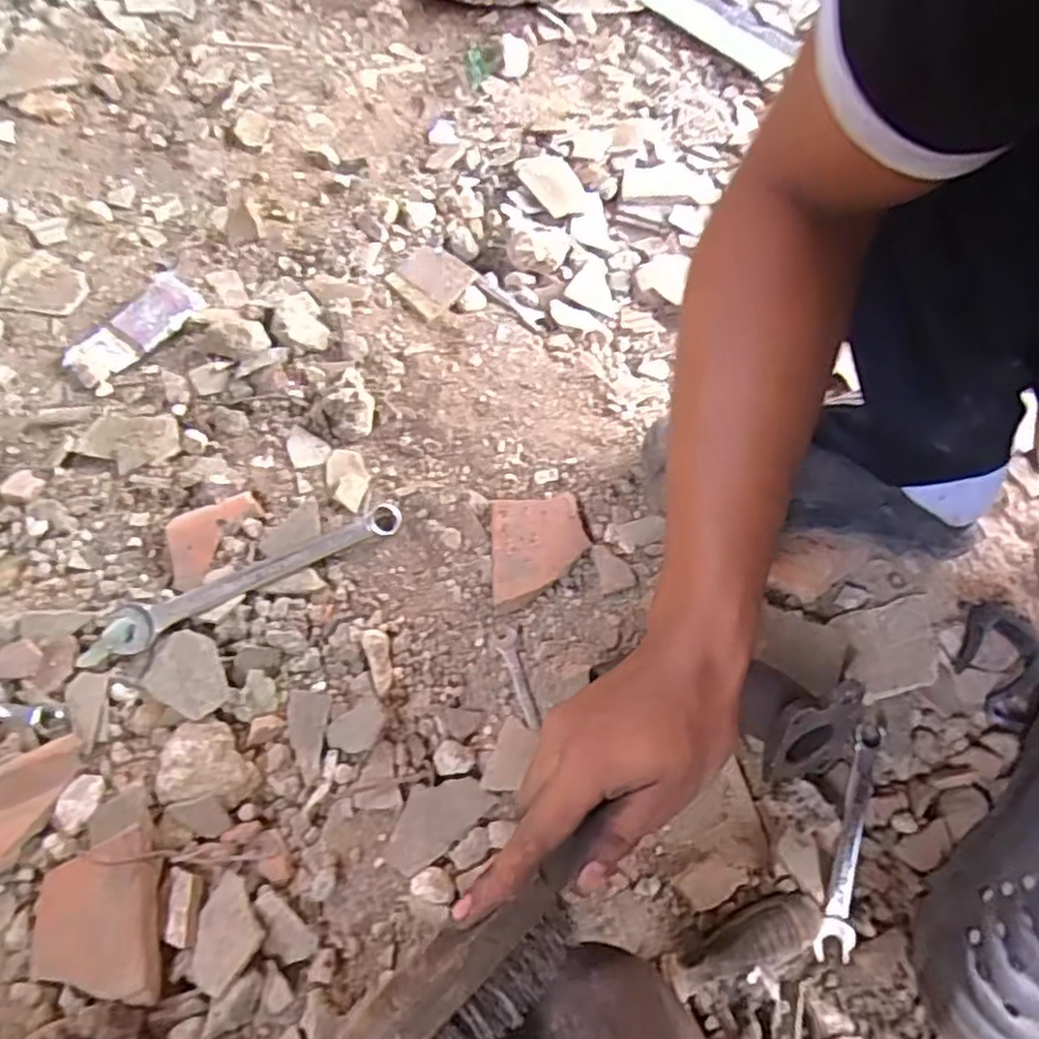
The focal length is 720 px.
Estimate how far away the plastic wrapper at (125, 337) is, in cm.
63.8
